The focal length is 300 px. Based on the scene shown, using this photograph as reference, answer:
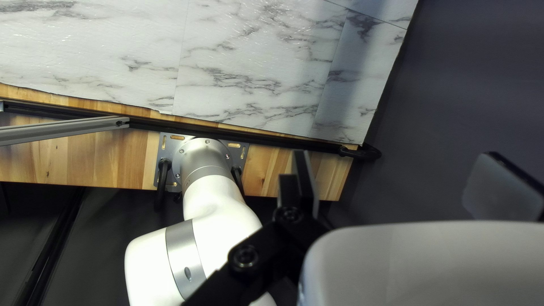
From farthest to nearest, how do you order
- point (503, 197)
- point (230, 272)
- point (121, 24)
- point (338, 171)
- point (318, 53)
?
1. point (338, 171)
2. point (318, 53)
3. point (121, 24)
4. point (503, 197)
5. point (230, 272)

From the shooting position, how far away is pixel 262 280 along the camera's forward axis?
0.323 feet

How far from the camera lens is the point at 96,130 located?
1.631 ft

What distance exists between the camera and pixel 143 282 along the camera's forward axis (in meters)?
0.348

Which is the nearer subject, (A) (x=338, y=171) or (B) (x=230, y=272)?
(B) (x=230, y=272)

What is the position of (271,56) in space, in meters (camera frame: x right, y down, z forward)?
(0.017, -0.195, 0.593)

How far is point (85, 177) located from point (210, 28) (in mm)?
377

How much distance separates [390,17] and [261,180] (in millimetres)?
449

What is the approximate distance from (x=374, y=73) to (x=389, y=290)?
2.256 ft

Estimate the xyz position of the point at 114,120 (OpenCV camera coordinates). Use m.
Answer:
(-0.262, -0.060, 0.525)

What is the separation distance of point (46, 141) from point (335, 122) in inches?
23.10

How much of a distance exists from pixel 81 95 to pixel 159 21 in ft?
0.618

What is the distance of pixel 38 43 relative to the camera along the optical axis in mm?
476

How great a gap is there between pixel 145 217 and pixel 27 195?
29.4 cm

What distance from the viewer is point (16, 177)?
21.72 inches

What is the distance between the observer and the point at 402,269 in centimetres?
6.7

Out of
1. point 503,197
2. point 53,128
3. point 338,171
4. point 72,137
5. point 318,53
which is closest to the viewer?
point 503,197

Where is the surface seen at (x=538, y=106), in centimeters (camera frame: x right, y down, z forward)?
(41.2, -7.3, 44.6)

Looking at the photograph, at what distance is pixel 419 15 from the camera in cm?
64.8

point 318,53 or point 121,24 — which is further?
point 318,53

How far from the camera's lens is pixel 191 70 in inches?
22.02

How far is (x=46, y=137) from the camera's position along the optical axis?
1.414ft
